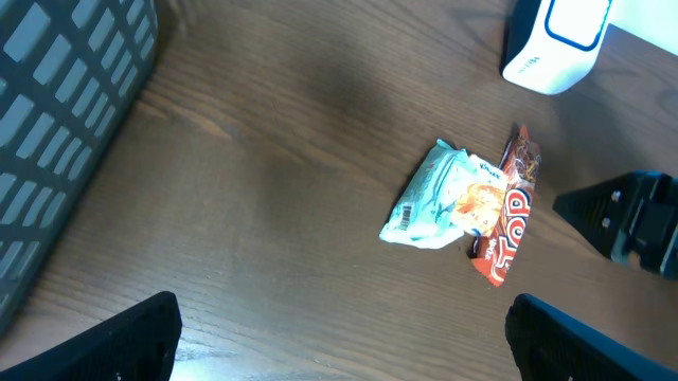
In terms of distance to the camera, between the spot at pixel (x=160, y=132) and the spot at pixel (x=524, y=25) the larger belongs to the spot at pixel (x=524, y=25).
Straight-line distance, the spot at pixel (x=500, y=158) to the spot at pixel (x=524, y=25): 15.6 cm.
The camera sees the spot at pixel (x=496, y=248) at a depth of 35.4 cm.
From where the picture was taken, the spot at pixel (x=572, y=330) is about 7.1 cm away.
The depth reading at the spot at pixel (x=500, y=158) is 40.4 cm.
